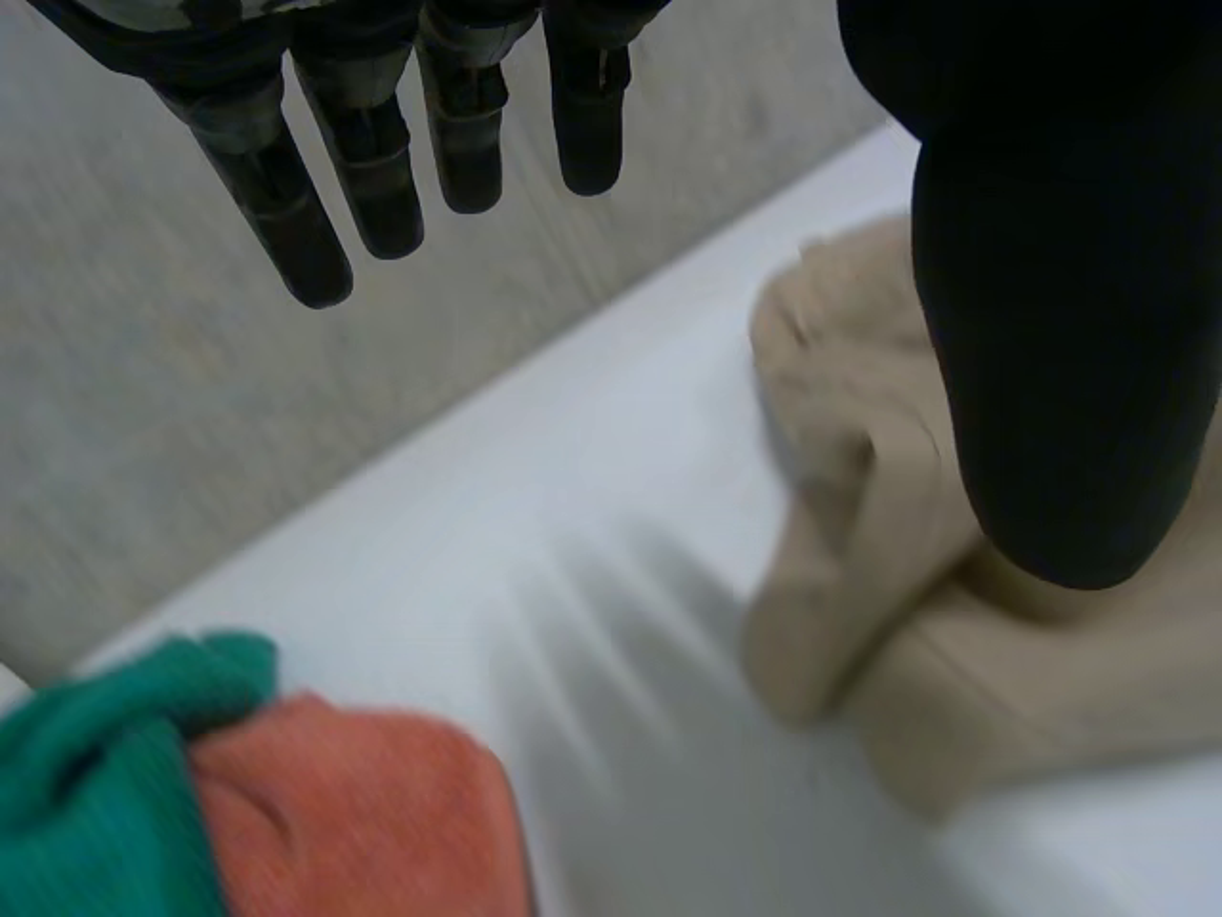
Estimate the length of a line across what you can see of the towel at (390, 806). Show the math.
True size ≈ 9.6 cm
Edges: (201, 806), (514, 806)
Size in the image = 514 − 201 = 313 px
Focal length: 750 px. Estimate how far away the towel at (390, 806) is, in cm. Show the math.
Distance = focal length × true size ÷ size in the image = 750 × 9.6 ÷ 313 = 23.0 cm
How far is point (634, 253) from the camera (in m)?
0.677
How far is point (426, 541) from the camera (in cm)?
43.9
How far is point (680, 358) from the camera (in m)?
0.473
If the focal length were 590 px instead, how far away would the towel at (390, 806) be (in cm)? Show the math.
Distance = focal length × true size ÷ size in the image = 590 × 9.6 ÷ 313 = 18.1 cm
